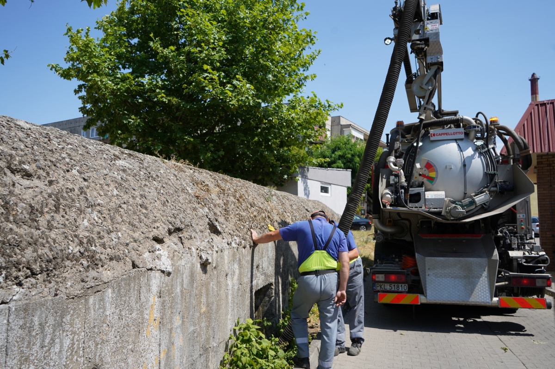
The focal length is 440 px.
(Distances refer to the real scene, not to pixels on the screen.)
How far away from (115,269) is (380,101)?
14.9ft

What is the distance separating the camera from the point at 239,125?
564 inches

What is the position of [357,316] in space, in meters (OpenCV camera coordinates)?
(1.08, 1.79, 5.95)

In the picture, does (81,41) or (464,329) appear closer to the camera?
(464,329)

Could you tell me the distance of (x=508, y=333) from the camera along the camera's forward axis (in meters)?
6.99

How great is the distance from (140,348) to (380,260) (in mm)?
5993

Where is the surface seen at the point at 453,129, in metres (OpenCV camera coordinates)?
(3.10, -0.98, 7.77)

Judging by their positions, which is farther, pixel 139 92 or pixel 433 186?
pixel 139 92

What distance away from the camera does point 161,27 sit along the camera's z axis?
47.2 ft

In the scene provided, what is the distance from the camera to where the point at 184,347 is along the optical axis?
11.3 feet

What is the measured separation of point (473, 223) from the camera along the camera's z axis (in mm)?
7680

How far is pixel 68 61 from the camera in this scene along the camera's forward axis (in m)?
13.9

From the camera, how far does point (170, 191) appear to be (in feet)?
12.5

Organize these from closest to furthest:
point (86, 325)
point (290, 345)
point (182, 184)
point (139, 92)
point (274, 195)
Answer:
point (86, 325) → point (182, 184) → point (290, 345) → point (274, 195) → point (139, 92)

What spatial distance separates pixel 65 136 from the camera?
296cm

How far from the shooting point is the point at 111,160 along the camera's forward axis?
3.26 m

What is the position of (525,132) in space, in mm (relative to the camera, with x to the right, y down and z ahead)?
(7367, -1555, 13109)

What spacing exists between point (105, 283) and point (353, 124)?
63110 mm

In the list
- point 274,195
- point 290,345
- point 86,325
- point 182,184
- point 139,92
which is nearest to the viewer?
point 86,325

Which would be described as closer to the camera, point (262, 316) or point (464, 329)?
point (262, 316)

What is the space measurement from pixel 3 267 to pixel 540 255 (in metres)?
7.52

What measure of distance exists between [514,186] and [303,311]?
15.3ft

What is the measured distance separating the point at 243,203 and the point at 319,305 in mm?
1528
